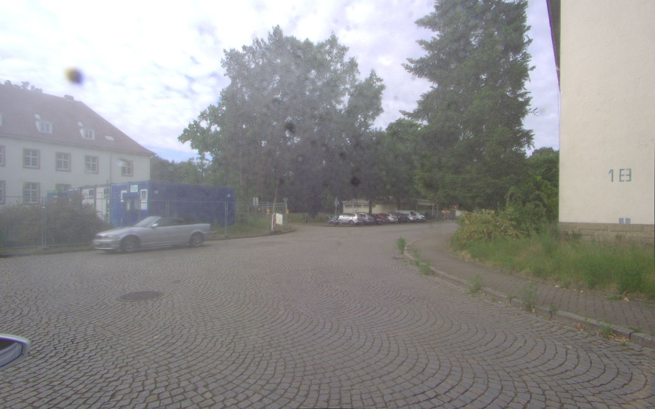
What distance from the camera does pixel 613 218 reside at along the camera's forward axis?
1291 cm

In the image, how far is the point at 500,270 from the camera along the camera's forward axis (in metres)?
8.80

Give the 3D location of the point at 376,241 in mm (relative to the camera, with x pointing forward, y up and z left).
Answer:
(18085, -1609, -2632)

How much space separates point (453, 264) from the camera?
33.1 feet

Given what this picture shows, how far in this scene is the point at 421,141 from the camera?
670 inches

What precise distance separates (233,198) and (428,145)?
13.6 m

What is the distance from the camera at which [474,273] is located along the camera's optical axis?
858 cm

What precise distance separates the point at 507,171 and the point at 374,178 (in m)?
35.3

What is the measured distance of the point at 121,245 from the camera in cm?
1197

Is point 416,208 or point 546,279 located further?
point 416,208

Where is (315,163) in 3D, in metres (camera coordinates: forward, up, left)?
(37.79, 5.18, 1.36)

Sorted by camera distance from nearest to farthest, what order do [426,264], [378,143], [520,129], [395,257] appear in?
1. [426,264]
2. [395,257]
3. [520,129]
4. [378,143]

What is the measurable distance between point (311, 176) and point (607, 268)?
32.4 meters

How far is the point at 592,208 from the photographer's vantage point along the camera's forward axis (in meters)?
13.3

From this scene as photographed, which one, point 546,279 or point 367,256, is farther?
point 367,256

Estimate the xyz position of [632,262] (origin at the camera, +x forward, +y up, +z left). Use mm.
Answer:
(5778, -864, -5262)

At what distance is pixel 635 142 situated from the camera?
12.5 m

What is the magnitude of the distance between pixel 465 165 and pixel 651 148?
255 inches

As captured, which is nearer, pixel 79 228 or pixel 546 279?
pixel 546 279

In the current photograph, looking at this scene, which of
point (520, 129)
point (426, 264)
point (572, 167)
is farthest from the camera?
point (520, 129)

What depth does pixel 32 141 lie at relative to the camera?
3873 centimetres

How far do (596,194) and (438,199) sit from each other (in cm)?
779

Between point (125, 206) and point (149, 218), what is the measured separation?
2132 mm
